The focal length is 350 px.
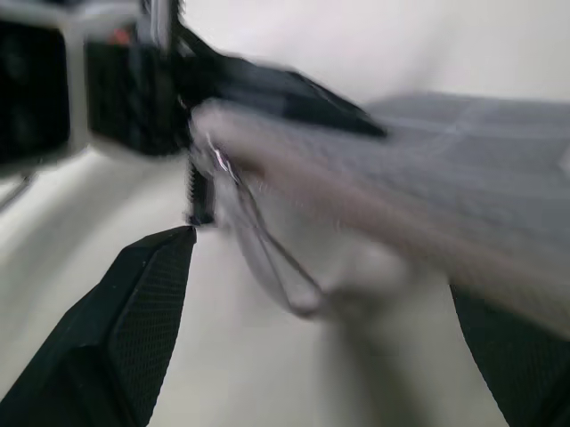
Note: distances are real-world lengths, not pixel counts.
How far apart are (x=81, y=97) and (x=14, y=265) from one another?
17.5 cm

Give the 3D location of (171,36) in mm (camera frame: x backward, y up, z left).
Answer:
(-106, 53, 33)

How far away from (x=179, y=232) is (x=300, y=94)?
4.8 cm

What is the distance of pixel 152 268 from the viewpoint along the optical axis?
2.79 inches

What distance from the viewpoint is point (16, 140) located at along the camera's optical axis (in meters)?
0.090

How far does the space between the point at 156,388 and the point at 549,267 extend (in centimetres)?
8.1

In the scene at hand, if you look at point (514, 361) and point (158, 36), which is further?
point (158, 36)

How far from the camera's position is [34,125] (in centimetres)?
9.1

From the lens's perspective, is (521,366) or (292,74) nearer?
(521,366)

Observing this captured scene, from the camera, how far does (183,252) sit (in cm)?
9.1

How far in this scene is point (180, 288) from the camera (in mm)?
87

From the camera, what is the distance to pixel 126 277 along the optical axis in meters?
0.067

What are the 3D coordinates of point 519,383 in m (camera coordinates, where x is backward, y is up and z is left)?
(-0.068, -0.033, -0.047)

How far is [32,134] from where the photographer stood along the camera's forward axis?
91 millimetres

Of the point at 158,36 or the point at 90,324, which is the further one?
the point at 158,36

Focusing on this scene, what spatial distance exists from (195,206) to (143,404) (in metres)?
0.074

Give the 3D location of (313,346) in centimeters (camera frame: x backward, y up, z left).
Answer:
(-11.2, -4.3, -1.0)

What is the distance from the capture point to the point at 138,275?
0.219 feet

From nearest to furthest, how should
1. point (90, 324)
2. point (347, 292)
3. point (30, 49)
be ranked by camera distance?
point (90, 324)
point (30, 49)
point (347, 292)

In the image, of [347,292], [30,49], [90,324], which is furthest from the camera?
[347,292]

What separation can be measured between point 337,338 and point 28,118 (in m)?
0.108

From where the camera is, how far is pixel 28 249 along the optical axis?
223 mm
